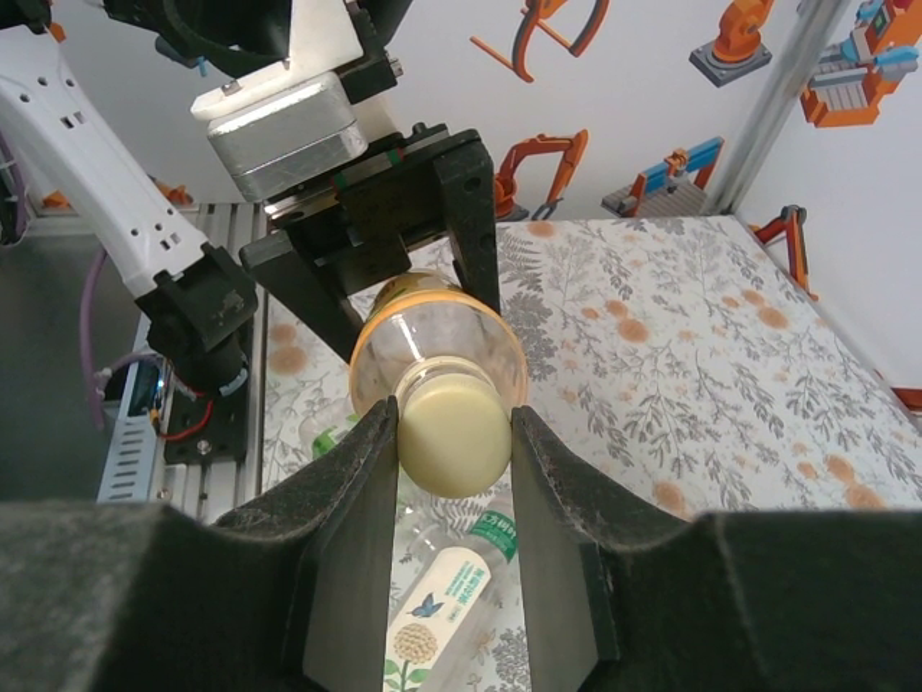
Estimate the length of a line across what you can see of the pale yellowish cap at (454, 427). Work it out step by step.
Real size ≈ 3.2 cm
Endpoints: (454, 374), (454, 498)
Size in the image = 498 − 374 = 124 px
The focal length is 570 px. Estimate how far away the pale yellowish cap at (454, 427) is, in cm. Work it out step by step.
Distance = focal length × real size / size in the image = 570 × 3.2 / 124 = 14.7 cm
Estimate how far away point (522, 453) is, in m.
0.124
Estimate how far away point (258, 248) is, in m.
0.214
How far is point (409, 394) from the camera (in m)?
0.145
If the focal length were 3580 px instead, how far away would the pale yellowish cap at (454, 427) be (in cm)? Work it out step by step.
Distance = focal length × real size / size in the image = 3580 × 3.2 / 124 = 92.4 cm
